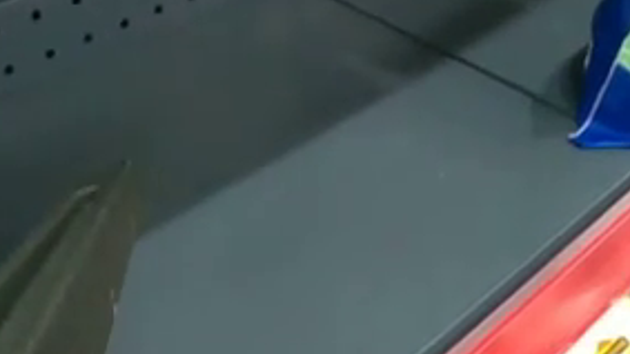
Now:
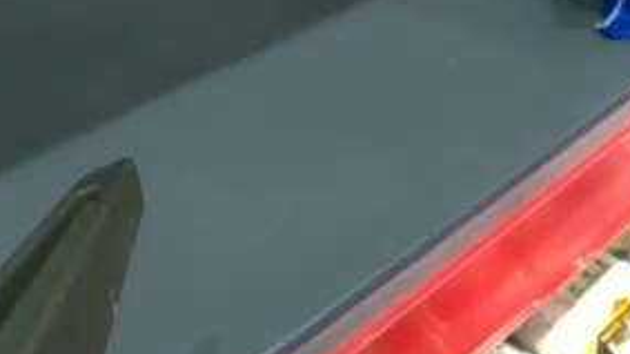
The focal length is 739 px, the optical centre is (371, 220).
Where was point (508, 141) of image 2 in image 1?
[490, 259]
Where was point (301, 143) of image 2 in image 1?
[310, 260]
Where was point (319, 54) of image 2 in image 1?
[324, 166]
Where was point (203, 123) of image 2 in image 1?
[224, 239]
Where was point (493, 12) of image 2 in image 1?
[478, 121]
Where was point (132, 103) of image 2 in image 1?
[161, 218]
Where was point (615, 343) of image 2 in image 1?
out of view
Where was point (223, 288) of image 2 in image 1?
out of view
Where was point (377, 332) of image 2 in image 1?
out of view
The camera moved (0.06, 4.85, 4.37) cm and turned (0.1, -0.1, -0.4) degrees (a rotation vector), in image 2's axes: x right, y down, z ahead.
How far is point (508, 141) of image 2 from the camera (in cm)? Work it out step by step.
Match in image 1: (490, 259)
Lens distortion: small
Without the rotation = (490, 259) rotated by (-0.1, 0.1, 0.4) degrees = (491, 261)
Shift in y = 261 − 141 = 120 px
Pixels from centre = 261 − 220 = 41 px
Depth = (focal length × move down − pixels from centre × move ahead) / shift = (739 × 4.85 − 41 × 4.37) / 120 = (3584.15 − 179.17) / 120 = 3404.98 / 120 = 28.4 cm
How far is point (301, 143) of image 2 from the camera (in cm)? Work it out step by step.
Match in image 1: (310, 260)
Lens distortion: small
Without the rotation = (310, 260) rotated by (-0.1, 0.1, 0.4) degrees = (311, 261)
Shift in y = 261 − 143 = 118 px
Pixels from centre = 261 − 220 = 41 px
Depth = (focal length × move down − pixels from centre × move ahead) / shift = (739 × 4.85 − 41 × 4.37) / 118 = (3584.15 − 179.17) / 118 = 3404.98 / 118 = 28.9 cm
